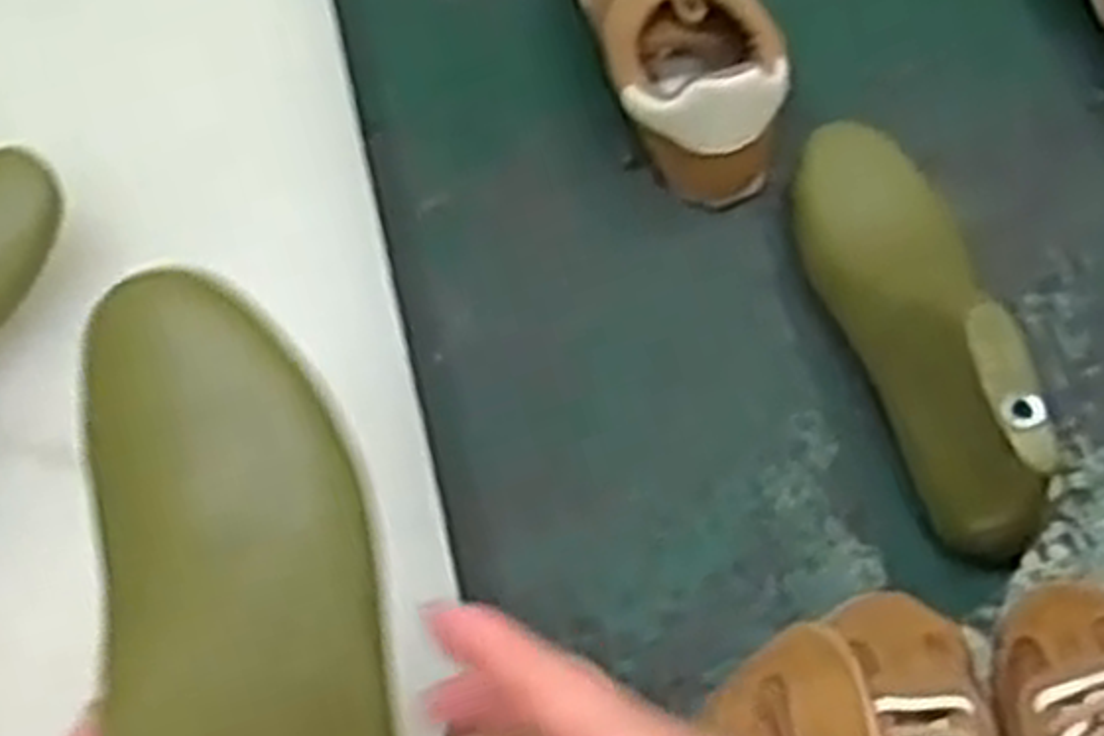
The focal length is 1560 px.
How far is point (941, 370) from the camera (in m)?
0.672
